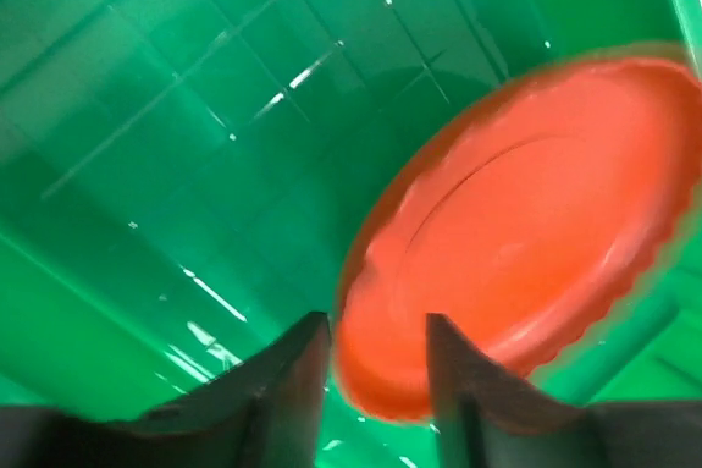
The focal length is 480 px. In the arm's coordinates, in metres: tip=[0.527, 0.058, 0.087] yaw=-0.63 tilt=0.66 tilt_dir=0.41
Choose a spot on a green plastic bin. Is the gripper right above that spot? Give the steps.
Green plastic bin: at (208, 125)
Going straight down, the gripper lands at: (349, 290)
Error right in the image ≈ -0.041 m
Error up in the image ≈ 0.058 m
Image right, in the arm's axes = (cos(yaw), sin(yaw)) = (cos(-0.63), sin(-0.63)) = (0.808, -0.589)
Image up, in the arm's axes = (-sin(yaw), cos(yaw)) = (0.589, 0.808)
Move = error right * image right + error up * image up = -0.041 * (0.808, -0.589) + 0.058 * (0.589, 0.808) = (0.001, 0.071) m
Target = tip + move = (0.527, 0.058) + (0.001, 0.071) = (0.528, 0.129) m
Distance to move = sqrt(0.001^2 + 0.071^2) = 0.071 m
Lined up (within 0.02 m)? 0.071 >= 0.02, so no
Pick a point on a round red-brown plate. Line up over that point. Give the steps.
Round red-brown plate: at (528, 216)
Going straight down, the gripper lands at: (349, 290)
Error right in the image ≈ 0.080 m
Error up in the image ≈ 0.020 m
Image right, in the arm's axes = (cos(yaw), sin(yaw)) = (cos(-0.63), sin(-0.63)) = (0.808, -0.589)
Image up, in the arm's axes = (-sin(yaw), cos(yaw)) = (0.589, 0.808)
Move = error right * image right + error up * image up = 0.080 * (0.808, -0.589) + 0.020 * (0.589, 0.808) = (0.076, -0.031) m
Target = tip + move = (0.527, 0.058) + (0.076, -0.031) = (0.603, 0.027) m
Distance to move = sqrt(0.076^2 + (-0.031)^2) = 0.082 m
Lined up before the move (within 0.02 m)? 0.082 >= 0.02, so no
